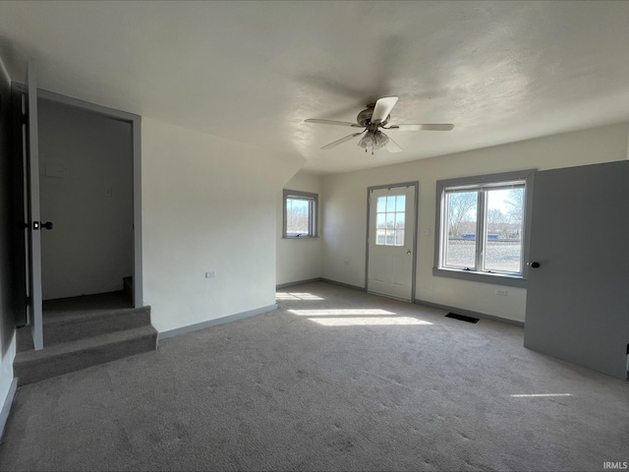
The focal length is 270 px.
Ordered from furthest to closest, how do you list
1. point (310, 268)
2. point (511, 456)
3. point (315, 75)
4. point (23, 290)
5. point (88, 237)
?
point (310, 268) → point (88, 237) → point (23, 290) → point (315, 75) → point (511, 456)

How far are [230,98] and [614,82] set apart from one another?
3128 millimetres

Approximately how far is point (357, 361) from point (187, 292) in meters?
2.18

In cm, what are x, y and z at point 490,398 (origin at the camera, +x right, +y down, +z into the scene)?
(138, 127, 210)

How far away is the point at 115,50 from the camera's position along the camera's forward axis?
1.79 meters

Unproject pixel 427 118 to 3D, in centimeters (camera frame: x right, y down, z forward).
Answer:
(119, -124, 284)

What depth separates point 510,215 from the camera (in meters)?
3.75

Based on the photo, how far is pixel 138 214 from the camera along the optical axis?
2938 mm

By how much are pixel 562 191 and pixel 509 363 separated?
1812mm

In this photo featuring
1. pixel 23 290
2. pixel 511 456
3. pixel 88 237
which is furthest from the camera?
pixel 88 237

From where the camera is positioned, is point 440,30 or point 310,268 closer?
point 440,30

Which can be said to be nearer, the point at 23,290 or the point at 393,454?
the point at 393,454

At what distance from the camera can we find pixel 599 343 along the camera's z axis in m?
2.52

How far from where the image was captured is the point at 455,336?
10.7ft

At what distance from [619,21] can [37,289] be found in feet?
13.5

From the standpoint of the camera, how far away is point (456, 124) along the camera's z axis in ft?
9.79

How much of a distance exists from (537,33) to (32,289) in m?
3.80

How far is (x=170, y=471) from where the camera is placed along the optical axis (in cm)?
145

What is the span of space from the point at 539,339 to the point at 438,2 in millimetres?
3293

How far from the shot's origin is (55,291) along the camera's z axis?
3.20m

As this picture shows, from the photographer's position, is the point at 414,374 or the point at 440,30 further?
the point at 414,374

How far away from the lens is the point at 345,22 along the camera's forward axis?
1.50 meters

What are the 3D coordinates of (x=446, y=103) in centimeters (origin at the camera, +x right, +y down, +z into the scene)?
(123, -123, 249)
